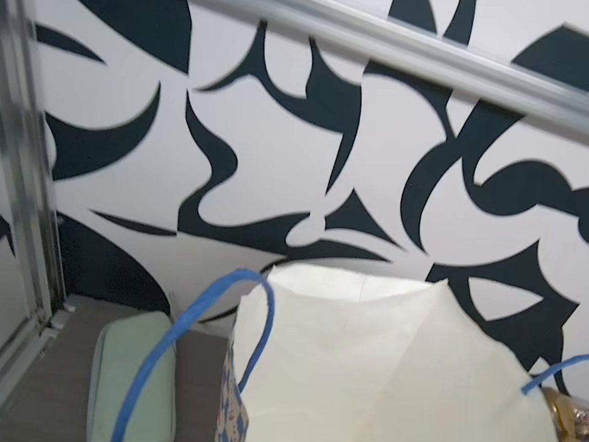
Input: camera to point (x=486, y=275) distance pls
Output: 54.1 centimeters
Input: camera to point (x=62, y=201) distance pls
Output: 54.9 centimeters
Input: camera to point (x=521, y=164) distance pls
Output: 46.1 centimeters
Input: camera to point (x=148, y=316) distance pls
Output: 53.8 centimeters
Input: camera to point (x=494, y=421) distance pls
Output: 28.0 centimeters
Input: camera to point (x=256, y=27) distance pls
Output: 42.5 centimeters
